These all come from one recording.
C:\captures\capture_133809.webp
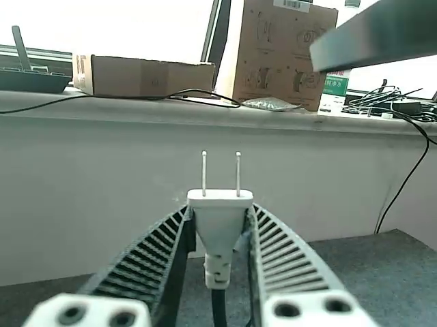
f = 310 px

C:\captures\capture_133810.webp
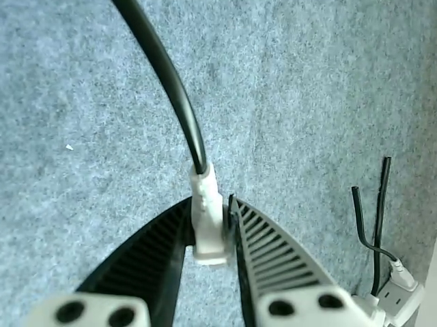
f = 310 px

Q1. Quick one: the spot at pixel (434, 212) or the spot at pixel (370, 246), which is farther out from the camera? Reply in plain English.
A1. It's the spot at pixel (434, 212).

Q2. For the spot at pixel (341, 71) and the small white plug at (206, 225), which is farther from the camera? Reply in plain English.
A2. The spot at pixel (341, 71) is deeper.

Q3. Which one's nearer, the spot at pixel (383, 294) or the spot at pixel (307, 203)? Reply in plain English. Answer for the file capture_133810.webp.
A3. The spot at pixel (307, 203) is the nearer one.

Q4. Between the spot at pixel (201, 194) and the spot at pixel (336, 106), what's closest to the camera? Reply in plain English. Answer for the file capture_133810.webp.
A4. The spot at pixel (201, 194) is closer.

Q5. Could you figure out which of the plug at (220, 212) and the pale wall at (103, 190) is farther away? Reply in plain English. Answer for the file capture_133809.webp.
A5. The pale wall lies farther out.

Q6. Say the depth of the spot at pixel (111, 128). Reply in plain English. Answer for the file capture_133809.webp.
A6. Its depth is about 41.6 centimeters.

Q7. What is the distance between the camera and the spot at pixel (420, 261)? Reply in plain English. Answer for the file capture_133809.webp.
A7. About 60.7 centimeters.

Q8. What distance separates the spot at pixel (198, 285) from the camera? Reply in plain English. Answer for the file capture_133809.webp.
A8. Maybe 47.0 centimeters.

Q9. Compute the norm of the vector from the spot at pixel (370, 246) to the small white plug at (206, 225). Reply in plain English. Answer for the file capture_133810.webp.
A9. Straight line: 22.9 centimeters.

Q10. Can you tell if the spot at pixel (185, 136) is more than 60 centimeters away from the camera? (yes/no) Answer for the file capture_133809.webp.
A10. No.

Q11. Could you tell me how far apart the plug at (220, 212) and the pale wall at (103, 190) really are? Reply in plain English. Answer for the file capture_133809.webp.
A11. It comes to 34.7 centimeters.

